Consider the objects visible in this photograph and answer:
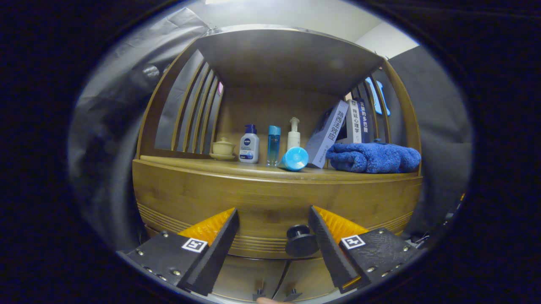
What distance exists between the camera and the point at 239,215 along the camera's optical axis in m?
0.141

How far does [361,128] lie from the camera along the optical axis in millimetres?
355

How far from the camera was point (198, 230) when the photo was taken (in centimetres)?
8.5

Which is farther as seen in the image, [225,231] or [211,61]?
[211,61]

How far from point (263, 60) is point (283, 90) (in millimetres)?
213

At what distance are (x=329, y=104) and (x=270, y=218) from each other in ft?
1.924

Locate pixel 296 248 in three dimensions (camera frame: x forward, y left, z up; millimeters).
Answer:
(114, -24, -109)

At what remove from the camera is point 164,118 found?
0.445m

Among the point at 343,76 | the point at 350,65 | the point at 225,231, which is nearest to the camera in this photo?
the point at 225,231

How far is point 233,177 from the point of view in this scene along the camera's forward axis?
14.3 centimetres

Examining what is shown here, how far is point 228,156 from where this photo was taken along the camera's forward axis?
1.365ft

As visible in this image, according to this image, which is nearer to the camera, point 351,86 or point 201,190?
point 201,190

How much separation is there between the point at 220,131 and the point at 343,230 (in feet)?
1.770

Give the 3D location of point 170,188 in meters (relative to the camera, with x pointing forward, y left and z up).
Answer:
(0.140, 0.133, -0.047)

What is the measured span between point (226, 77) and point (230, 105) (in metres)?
0.143

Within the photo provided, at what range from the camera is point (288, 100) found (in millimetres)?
531

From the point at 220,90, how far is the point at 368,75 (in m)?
0.588

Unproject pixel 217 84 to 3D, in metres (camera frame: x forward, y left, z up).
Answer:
(0.433, 0.213, 0.326)

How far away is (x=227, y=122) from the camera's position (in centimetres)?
51.8

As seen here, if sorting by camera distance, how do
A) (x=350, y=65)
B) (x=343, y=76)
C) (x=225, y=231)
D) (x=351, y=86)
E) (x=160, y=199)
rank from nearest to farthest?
1. (x=225, y=231)
2. (x=160, y=199)
3. (x=350, y=65)
4. (x=343, y=76)
5. (x=351, y=86)

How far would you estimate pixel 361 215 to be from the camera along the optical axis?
0.479ft

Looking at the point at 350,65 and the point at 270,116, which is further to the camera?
the point at 270,116

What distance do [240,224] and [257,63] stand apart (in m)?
0.495
